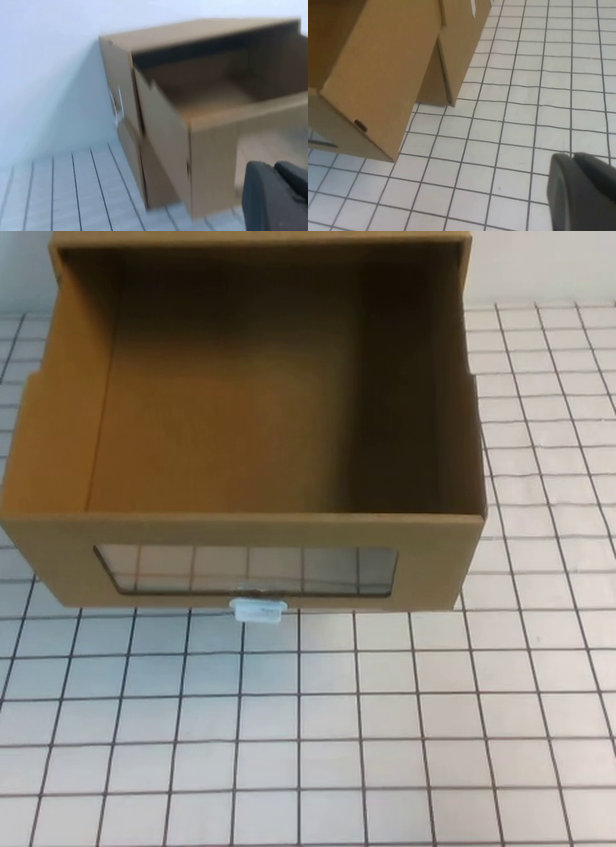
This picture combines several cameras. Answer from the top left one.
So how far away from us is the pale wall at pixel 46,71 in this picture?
about 60.8 centimeters
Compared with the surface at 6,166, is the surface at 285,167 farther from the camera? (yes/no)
no
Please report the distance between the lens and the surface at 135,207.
about 49.1 centimeters
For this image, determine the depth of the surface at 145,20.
about 61.6 centimeters
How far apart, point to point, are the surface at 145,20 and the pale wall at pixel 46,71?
about 22.3 centimeters
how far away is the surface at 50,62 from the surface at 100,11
about 14.1 centimeters
